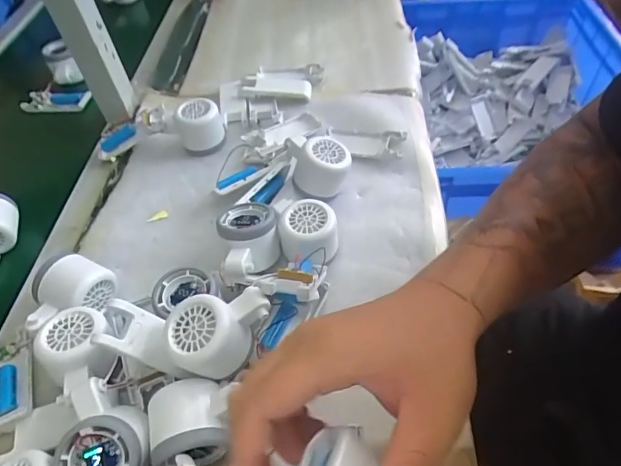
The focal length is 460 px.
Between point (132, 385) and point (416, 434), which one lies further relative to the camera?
point (132, 385)

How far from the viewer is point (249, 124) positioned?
0.61 meters

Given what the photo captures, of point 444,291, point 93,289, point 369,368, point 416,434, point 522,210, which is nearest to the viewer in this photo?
point 416,434

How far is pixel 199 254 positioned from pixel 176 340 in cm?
16.1

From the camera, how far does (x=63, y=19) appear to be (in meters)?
0.55

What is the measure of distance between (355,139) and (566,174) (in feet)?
0.98

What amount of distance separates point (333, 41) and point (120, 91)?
0.34 metres

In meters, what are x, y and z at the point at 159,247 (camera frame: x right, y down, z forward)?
(-0.169, 0.016, 0.511)

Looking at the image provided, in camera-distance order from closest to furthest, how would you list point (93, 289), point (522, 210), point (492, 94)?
point (522, 210), point (93, 289), point (492, 94)

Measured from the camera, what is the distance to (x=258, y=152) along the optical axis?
56.7cm

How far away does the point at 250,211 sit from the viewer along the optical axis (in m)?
0.47

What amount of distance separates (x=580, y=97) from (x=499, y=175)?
1.241ft

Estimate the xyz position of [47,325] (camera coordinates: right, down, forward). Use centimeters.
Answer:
(-22.2, 7.8, 38.5)

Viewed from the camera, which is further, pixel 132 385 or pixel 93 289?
pixel 93 289

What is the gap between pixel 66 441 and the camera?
1.045ft

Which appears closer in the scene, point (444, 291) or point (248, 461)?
point (248, 461)

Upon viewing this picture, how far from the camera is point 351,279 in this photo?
0.46 meters

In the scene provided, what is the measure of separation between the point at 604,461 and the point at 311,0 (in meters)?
0.87

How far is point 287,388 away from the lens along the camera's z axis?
0.21 metres

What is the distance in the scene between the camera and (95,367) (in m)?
0.38

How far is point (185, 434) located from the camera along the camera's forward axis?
1.051 feet

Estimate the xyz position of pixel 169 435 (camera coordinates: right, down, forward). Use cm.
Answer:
(-9.9, 14.2, 32.0)

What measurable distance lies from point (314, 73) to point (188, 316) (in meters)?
0.47
